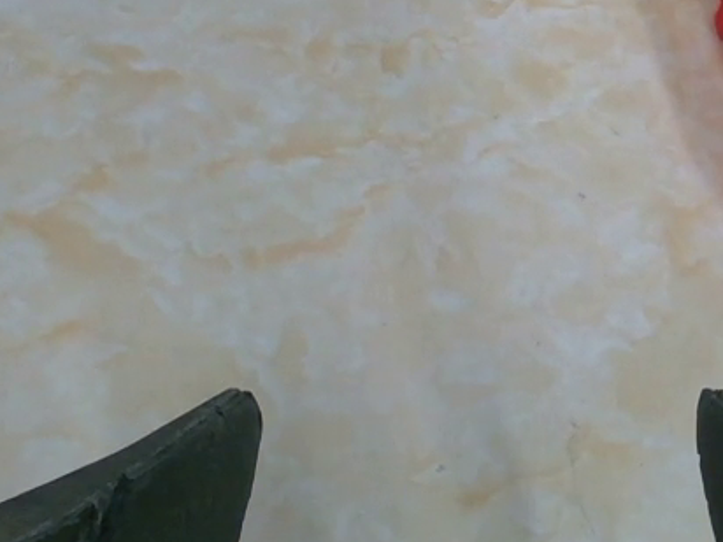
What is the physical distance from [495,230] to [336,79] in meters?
0.113

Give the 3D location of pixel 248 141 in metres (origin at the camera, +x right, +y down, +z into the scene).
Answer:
(-0.051, -0.060, 0.371)

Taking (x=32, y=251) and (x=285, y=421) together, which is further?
(x=32, y=251)

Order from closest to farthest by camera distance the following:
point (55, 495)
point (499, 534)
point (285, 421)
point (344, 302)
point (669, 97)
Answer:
point (55, 495) → point (499, 534) → point (285, 421) → point (344, 302) → point (669, 97)

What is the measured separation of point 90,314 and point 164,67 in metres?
0.132

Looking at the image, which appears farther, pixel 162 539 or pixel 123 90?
pixel 123 90

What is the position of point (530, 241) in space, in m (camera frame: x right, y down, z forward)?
(0.077, -0.014, 0.339)

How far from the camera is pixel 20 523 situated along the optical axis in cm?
8.7

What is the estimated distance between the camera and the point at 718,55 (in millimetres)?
380

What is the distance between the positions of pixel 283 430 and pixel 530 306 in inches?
4.58

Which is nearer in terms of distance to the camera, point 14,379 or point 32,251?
point 14,379

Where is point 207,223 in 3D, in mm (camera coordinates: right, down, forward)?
(-66, -21, 352)

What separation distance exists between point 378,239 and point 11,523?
0.864 feet

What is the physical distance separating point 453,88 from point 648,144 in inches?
3.94

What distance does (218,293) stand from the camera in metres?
0.337

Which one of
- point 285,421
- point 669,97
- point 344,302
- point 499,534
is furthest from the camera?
point 669,97

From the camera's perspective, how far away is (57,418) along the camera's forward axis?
31.7cm

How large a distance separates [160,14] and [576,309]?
25.7 centimetres

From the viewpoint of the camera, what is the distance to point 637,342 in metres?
0.313

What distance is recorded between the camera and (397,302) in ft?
1.081

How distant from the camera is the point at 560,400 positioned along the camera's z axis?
0.305 meters

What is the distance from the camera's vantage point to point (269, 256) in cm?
34.3

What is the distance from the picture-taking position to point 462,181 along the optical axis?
1.163 feet
